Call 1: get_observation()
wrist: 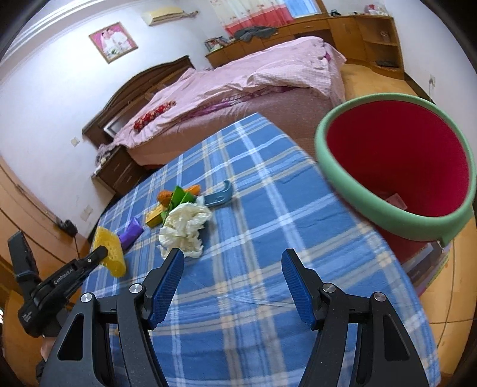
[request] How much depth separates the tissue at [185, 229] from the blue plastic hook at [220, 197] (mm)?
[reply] about 39 mm
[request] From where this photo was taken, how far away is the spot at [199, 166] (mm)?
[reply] about 347 mm
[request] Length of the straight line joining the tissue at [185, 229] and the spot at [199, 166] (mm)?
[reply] about 172 mm
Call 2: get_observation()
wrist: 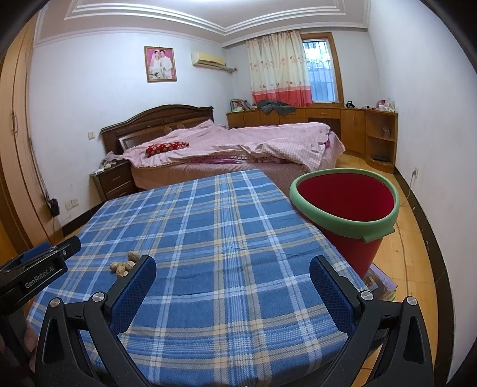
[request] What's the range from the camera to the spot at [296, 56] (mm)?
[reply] about 2458 mm
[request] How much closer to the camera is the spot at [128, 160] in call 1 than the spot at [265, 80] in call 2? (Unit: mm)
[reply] 1428 mm
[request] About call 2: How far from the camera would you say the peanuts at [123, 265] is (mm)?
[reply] about 244 mm
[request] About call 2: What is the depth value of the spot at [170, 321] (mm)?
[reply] about 165 mm
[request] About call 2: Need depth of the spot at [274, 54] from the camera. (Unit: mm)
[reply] about 2640 mm
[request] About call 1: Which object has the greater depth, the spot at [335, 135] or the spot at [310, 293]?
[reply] the spot at [335, 135]
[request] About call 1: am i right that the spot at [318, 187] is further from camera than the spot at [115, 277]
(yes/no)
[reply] no
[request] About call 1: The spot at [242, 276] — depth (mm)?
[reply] about 172 mm
